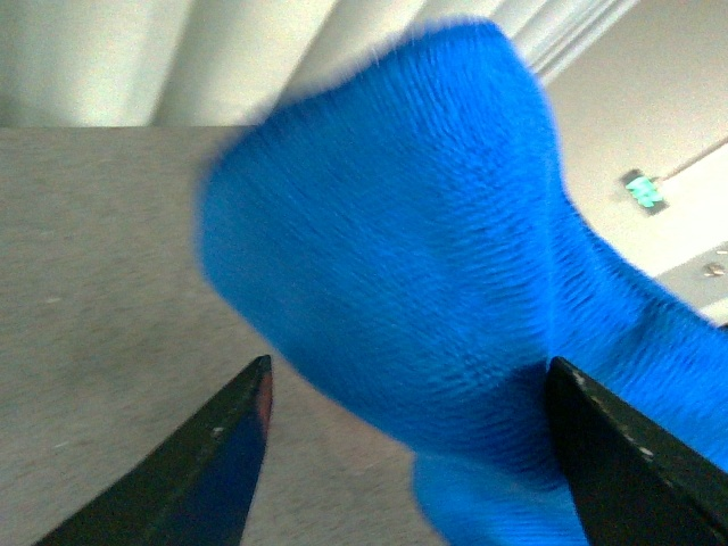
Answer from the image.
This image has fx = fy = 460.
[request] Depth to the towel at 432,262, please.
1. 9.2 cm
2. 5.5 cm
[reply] 1. 9.2 cm
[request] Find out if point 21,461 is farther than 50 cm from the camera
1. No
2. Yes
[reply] 1. No
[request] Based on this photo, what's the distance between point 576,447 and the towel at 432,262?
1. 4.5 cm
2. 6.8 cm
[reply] 1. 4.5 cm
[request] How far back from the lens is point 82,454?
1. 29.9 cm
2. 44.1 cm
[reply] 1. 29.9 cm
